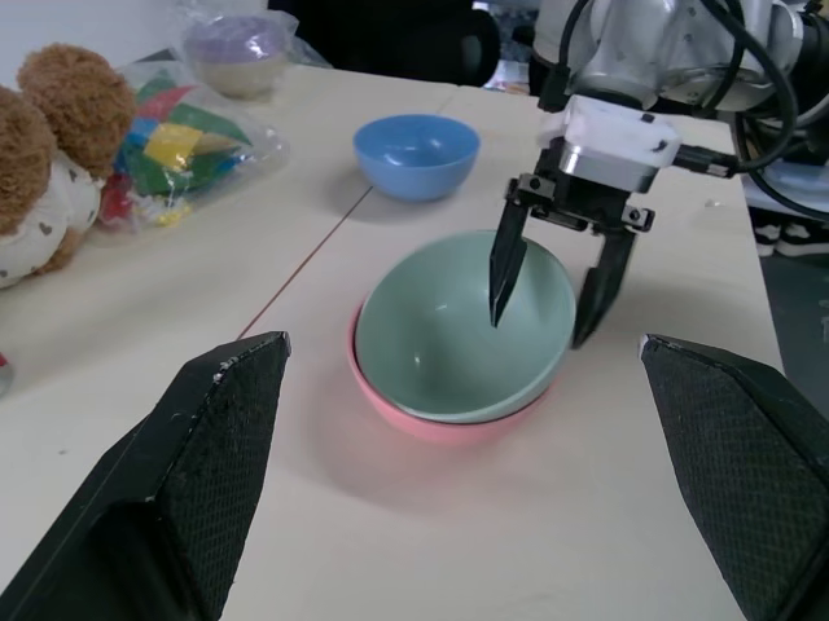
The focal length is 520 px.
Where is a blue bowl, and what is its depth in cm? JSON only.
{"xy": [417, 153], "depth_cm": 52.8}
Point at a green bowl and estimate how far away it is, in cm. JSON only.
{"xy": [461, 322], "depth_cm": 32.8}
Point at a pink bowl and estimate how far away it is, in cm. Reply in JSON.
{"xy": [438, 434], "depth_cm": 27.1}
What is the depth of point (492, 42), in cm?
104.1
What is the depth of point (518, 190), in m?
0.27
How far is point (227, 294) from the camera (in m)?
0.40
